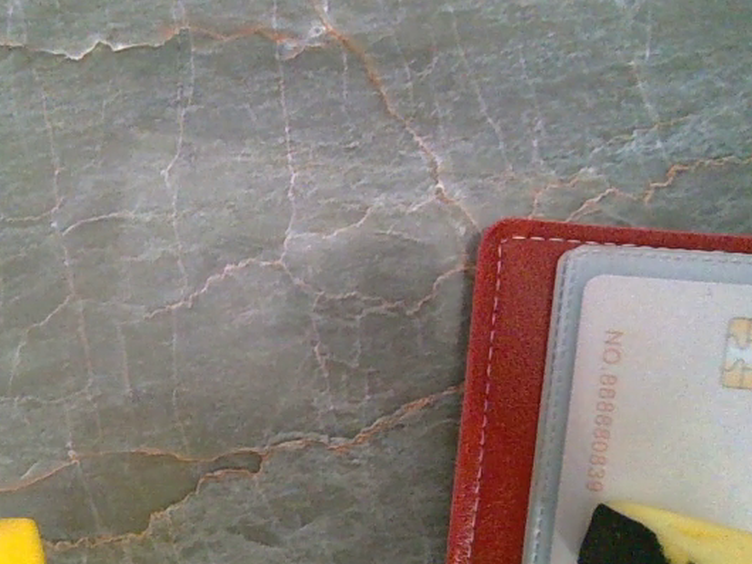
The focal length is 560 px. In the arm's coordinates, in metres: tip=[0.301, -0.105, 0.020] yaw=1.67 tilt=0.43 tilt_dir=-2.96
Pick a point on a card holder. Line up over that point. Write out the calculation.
Card holder: at (500, 452)
Spot straight below the gripper: (316, 508)
Gap right in the picture ≈ 0.033 m
Gap up in the picture ≈ 0.012 m
Picture right, in the arm's axes = (cos(yaw), sin(yaw)) = (cos(1.67), sin(1.67)) = (-0.099, 0.995)
Picture up, in the arm's axes = (-sin(yaw), cos(yaw)) = (-0.995, -0.099)
Move = gap right × picture right + gap up × picture up = 0.033 × (-0.099, 0.995) + 0.012 × (-0.995, -0.099) = (-0.015, 0.032) m
New position = tip + move = (0.301, -0.105) + (-0.015, 0.032) = (0.286, -0.073) m
Length of the move = √((-0.015)² + 0.032²) = 0.035 m
Lined up before the move (within 0.02 m)? 0.035 ≥ 0.02, so no
